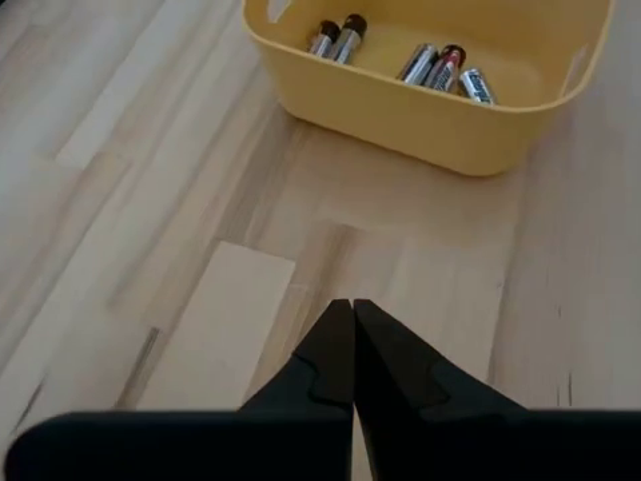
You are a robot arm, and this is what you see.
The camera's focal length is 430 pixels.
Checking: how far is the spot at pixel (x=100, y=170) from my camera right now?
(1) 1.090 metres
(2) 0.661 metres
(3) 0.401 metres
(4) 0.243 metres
4
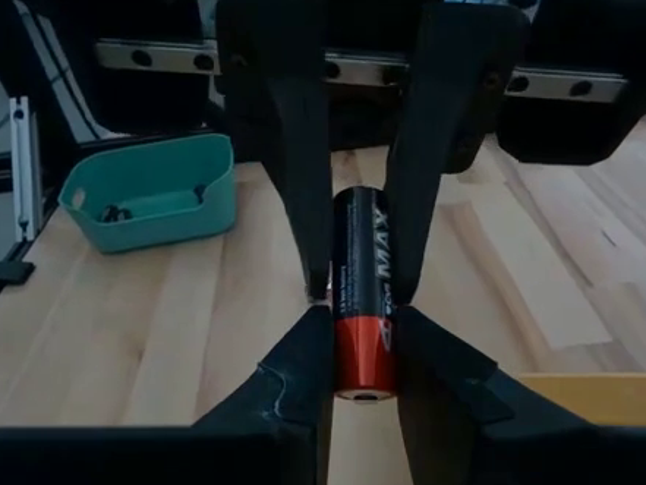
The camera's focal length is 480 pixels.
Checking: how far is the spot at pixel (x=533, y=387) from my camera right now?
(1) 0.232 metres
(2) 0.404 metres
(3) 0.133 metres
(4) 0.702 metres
1
